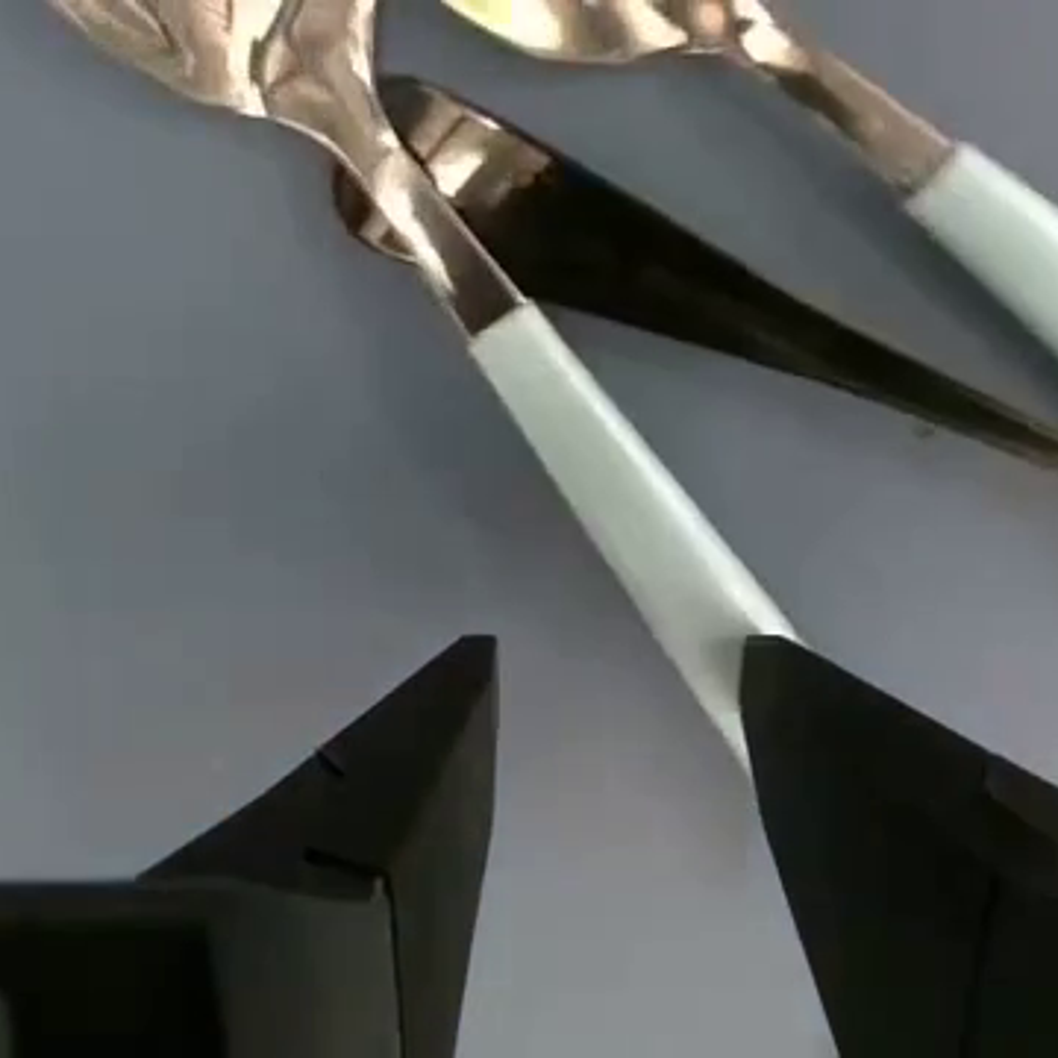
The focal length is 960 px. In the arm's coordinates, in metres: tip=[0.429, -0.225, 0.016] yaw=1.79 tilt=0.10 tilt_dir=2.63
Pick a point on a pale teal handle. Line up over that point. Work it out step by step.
Pale teal handle: at (618, 504)
Spot straight below the gripper: (625, 623)
Gap right in the picture ≈ -0.003 m
Gap up in the picture ≈ 0.020 m
Picture right, in the arm's axes = (cos(yaw), sin(yaw)) = (cos(1.79), sin(1.79)) = (-0.217, 0.976)
Picture up, in the arm's axes = (-sin(yaw), cos(yaw)) = (-0.976, -0.217)
Move = gap right · picture right + gap up · picture up = -0.003 · (-0.217, 0.976) + 0.020 · (-0.976, -0.217) = (-0.019, -0.007) m
Target = tip + move = (0.429, -0.225) + (-0.019, -0.007) = (0.410, -0.232) m
Distance to move = √((-0.019)² + (-0.007)²) = 0.02025 m
Lined up already (within 0.02 m)? 0.02025 ≥ 0.02, so no
